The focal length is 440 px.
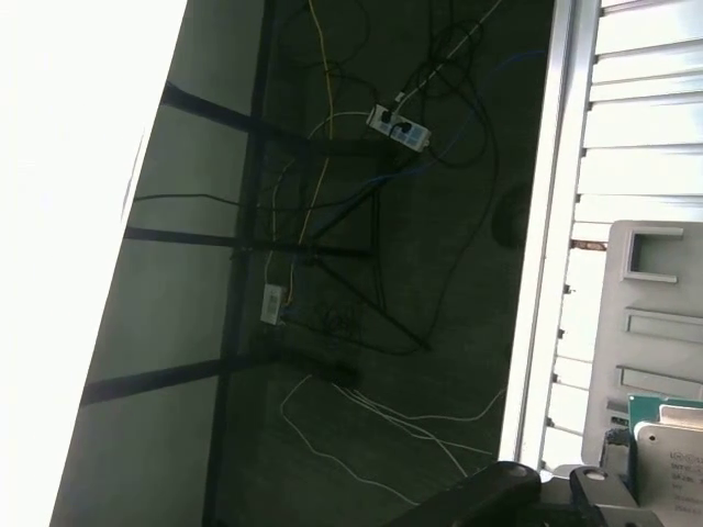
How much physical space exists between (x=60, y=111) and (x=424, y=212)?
907 mm

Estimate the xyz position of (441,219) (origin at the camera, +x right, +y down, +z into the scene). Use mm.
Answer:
(214, -124, 1019)

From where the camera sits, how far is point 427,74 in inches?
41.96

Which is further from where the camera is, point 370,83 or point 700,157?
point 370,83

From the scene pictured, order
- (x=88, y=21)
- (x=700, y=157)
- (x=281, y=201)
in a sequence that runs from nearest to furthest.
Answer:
(x=88, y=21) < (x=700, y=157) < (x=281, y=201)

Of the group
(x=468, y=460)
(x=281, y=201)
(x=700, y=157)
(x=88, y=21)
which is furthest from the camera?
(x=281, y=201)

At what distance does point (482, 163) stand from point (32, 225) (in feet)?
3.07

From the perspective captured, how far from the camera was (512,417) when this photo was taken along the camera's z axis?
29.8 cm

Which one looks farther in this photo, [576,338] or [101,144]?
[576,338]

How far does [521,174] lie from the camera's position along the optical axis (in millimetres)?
939

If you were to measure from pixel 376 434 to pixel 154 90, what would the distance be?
1045 mm

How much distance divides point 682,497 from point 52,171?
252 millimetres

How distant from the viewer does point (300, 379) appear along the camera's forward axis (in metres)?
1.26

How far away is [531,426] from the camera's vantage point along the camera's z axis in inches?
11.43

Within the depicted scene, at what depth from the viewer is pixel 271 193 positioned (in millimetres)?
1320

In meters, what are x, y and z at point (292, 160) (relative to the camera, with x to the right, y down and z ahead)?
(-0.168, -0.330, 1.293)

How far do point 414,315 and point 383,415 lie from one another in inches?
10.54

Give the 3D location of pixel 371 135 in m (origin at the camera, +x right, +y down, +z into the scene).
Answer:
(0.059, -0.360, 1.147)

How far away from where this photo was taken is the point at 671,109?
0.27m

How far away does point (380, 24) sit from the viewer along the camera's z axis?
115.0 centimetres

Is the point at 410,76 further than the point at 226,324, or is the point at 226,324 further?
the point at 226,324

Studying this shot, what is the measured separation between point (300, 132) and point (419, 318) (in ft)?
2.12

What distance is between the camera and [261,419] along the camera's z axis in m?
1.32
